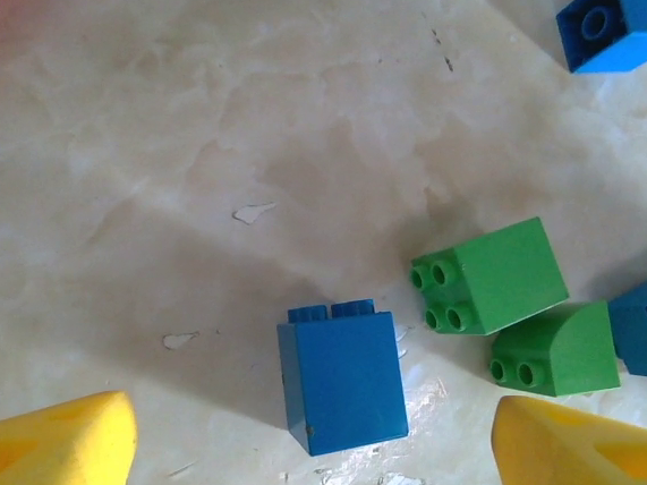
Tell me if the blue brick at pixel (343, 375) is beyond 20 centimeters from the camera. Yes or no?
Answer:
no
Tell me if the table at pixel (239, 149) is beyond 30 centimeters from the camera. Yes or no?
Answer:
no
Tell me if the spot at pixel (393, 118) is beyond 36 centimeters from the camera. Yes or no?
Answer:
no
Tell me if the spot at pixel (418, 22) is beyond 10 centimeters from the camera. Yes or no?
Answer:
yes
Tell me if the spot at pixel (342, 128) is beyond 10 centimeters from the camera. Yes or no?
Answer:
yes
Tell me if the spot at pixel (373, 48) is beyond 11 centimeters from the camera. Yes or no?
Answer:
yes
